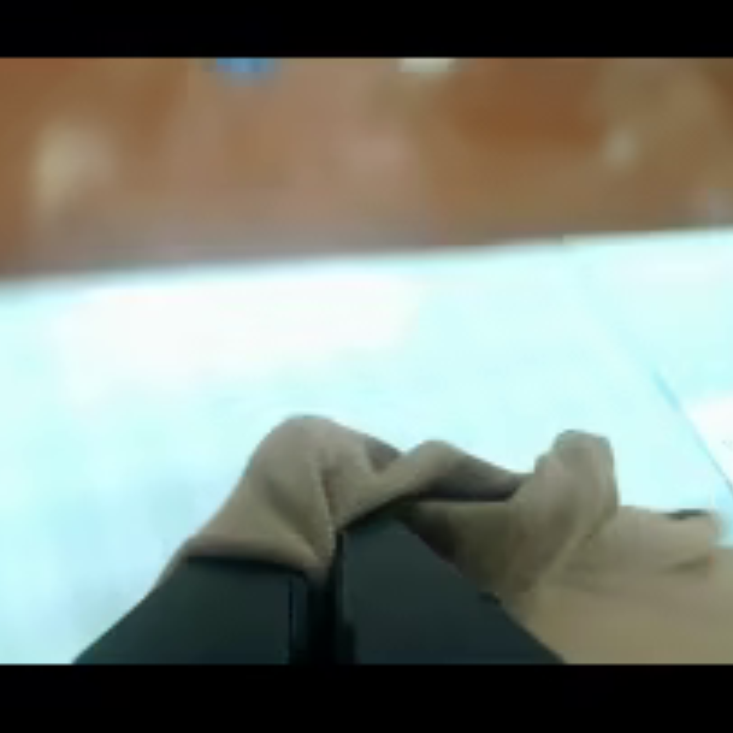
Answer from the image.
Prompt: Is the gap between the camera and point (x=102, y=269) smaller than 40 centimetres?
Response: No.

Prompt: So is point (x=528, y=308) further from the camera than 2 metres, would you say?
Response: No.

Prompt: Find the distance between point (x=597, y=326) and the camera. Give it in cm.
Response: 101.2 centimetres.

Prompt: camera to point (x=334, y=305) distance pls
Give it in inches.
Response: 33.8 inches.

